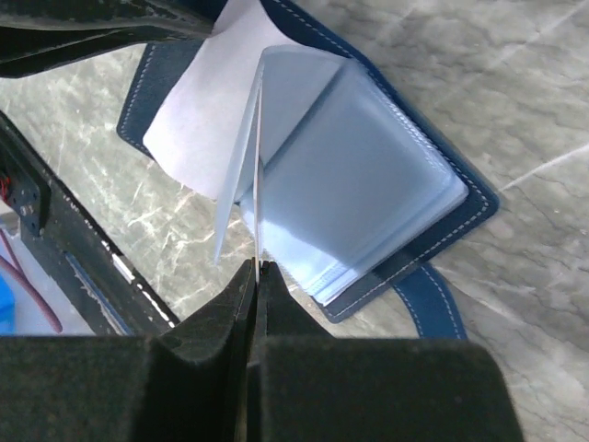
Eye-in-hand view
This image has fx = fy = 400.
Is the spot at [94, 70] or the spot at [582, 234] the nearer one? the spot at [582, 234]
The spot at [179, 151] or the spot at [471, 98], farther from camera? the spot at [179, 151]
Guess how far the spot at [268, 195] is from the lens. about 19.8 cm
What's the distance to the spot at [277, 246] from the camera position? about 20.6 cm
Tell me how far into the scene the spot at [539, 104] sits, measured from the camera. about 13.6 cm
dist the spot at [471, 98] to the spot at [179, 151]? about 12.7 cm
